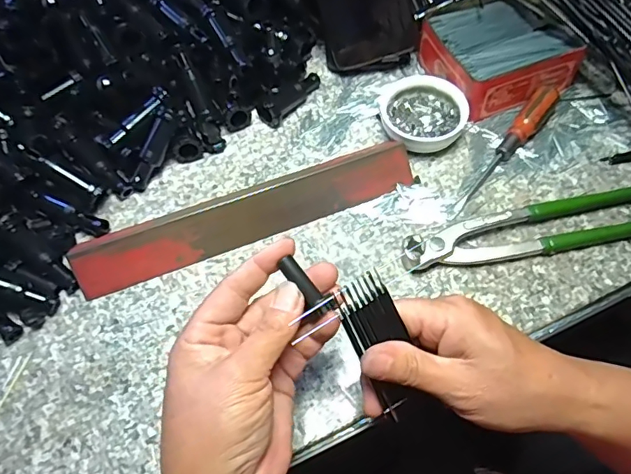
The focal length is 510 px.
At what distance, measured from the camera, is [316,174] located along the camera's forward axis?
398 millimetres

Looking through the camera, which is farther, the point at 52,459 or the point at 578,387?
the point at 52,459

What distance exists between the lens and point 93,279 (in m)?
0.374

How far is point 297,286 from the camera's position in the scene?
0.900 ft

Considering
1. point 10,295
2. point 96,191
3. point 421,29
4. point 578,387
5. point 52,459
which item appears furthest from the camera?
point 421,29

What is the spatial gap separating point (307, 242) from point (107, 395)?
0.559ft

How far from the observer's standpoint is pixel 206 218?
38.4 centimetres

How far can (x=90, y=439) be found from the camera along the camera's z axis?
32.9cm

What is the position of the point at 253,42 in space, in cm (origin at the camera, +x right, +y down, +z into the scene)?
(-5.5, -17.3, 45.9)

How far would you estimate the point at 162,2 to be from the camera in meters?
0.452

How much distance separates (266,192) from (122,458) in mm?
200

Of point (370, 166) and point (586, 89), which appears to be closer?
point (370, 166)

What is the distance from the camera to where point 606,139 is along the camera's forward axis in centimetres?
43.2

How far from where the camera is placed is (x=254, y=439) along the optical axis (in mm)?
234

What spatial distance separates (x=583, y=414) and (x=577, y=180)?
22.1 centimetres

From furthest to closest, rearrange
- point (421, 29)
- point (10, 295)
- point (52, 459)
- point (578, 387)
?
1. point (421, 29)
2. point (10, 295)
3. point (52, 459)
4. point (578, 387)

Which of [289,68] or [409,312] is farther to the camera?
[289,68]

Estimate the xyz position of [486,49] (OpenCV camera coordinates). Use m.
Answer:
(0.154, -0.169, 0.447)

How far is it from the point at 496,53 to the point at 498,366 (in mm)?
305

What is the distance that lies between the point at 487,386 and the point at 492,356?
0.015m

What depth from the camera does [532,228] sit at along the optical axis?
38.7 cm

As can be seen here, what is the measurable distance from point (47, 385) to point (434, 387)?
9.97 inches

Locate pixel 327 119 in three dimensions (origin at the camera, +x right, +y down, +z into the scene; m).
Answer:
(0.011, -0.105, 0.458)
